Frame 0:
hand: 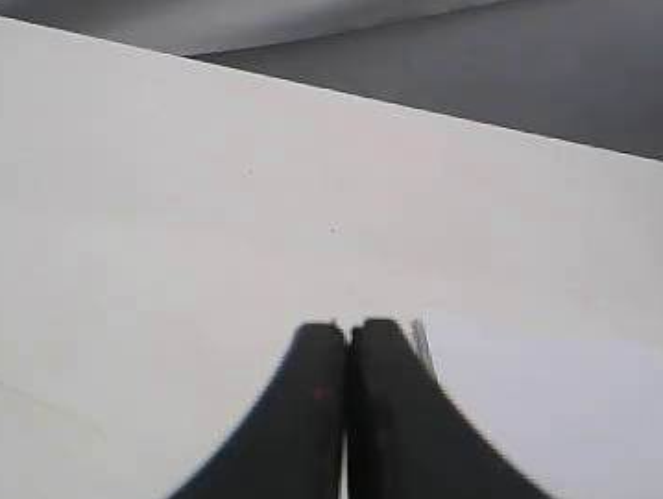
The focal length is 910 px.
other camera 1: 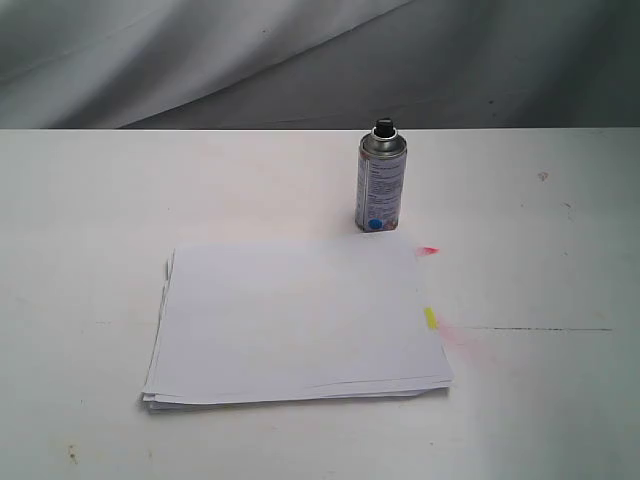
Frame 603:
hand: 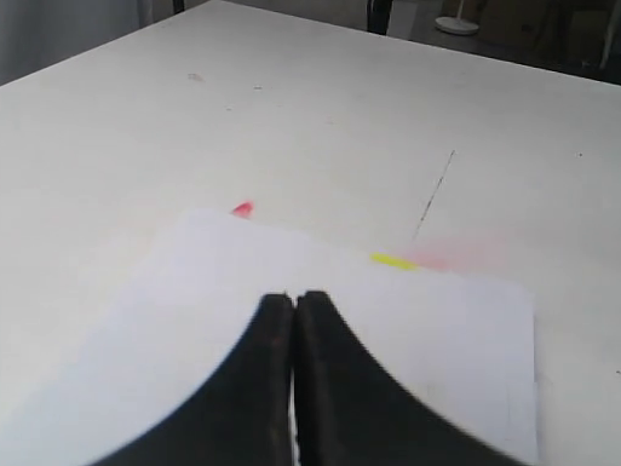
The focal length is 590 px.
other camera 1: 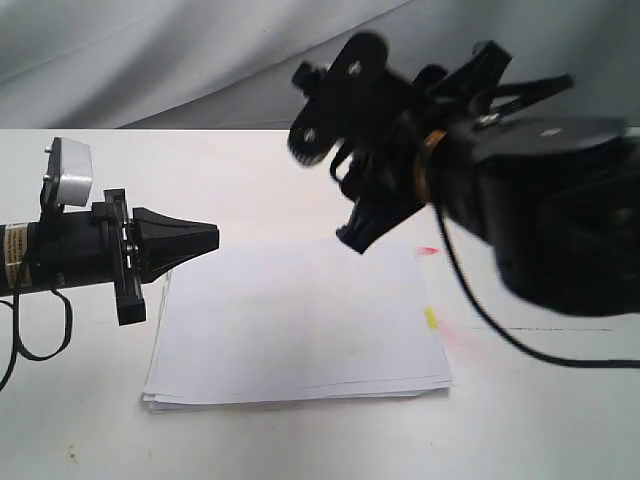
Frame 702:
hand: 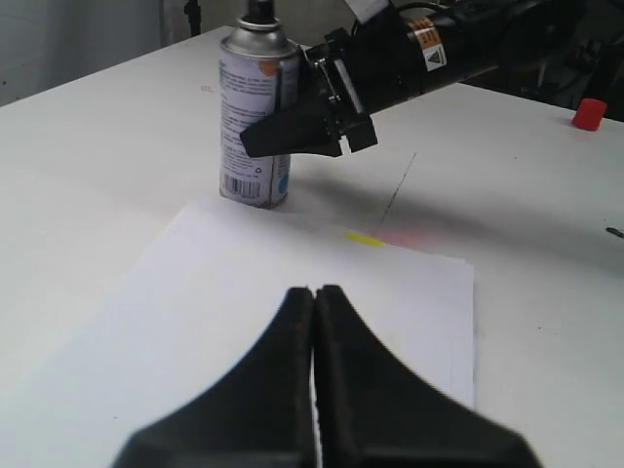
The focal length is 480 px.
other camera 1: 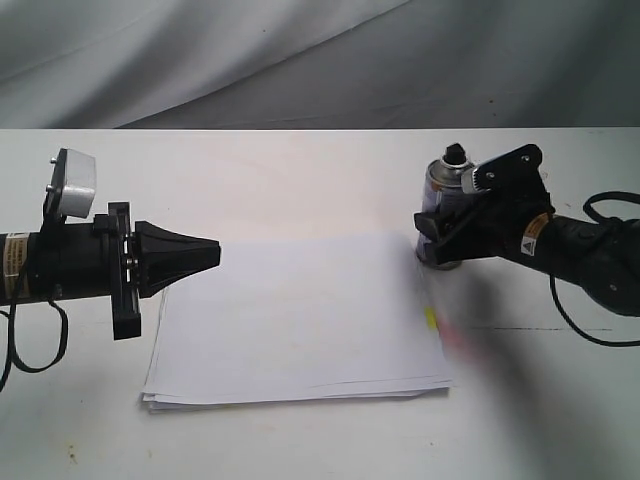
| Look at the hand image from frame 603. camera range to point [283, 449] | 2.5 inches |
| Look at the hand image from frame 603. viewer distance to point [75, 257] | 14.6 inches |
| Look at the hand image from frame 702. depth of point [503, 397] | 11.2 inches |
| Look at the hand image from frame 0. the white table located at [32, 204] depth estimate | 18.9 inches |
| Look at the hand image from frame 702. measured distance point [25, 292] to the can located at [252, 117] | 7.5 inches |
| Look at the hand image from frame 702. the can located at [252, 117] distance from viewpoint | 14.2 inches |
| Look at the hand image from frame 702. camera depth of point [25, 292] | 12.1 inches |
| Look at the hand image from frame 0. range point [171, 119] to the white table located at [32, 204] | 5.8 inches |
